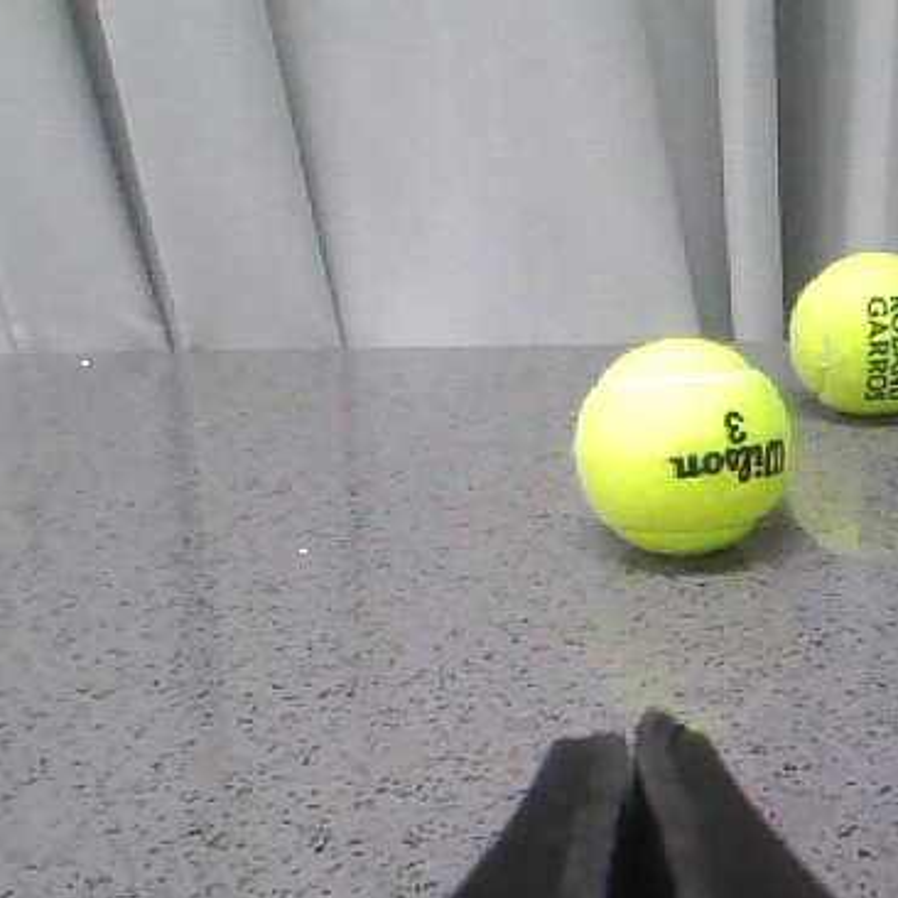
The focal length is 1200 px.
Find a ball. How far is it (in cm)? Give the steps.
Location: (683, 428)
Endpoints: (682, 339), (682, 553)
Span in the image = 553 − 339 = 214 px
Real span ≈ 6.5 cm
Depth = focal length × real span ÷ span in the image = 1200 × 6.5 ÷ 214 = 36.4 cm
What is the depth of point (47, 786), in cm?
28.4
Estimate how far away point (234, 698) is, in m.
0.317
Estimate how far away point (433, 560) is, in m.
0.393
